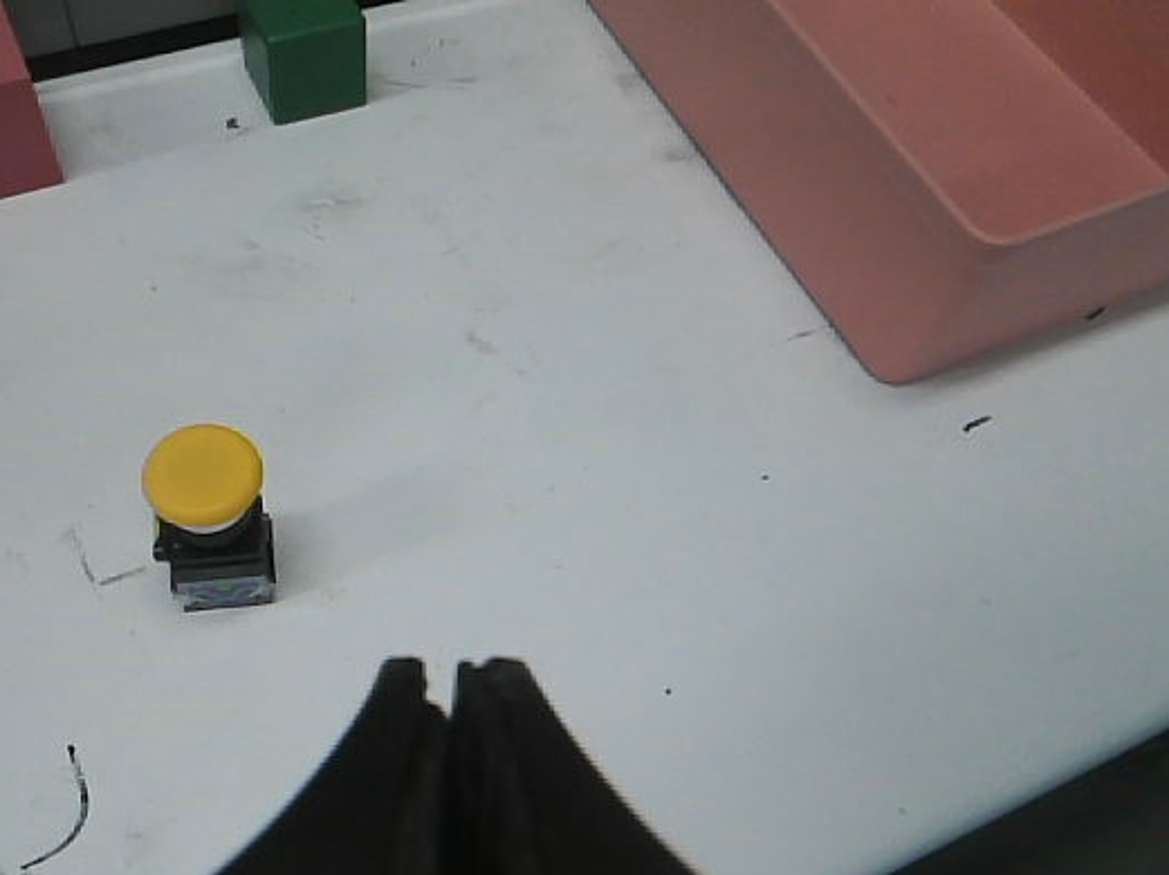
Prompt: Is a right pan the correct fix for the yellow-capped push button at (203, 476) being off-centre?
Response: no

Prompt: To tow the salmon-pink plastic bin at (961, 167) toward the nearer side edge of the picture, do you pull it right?
Response: yes

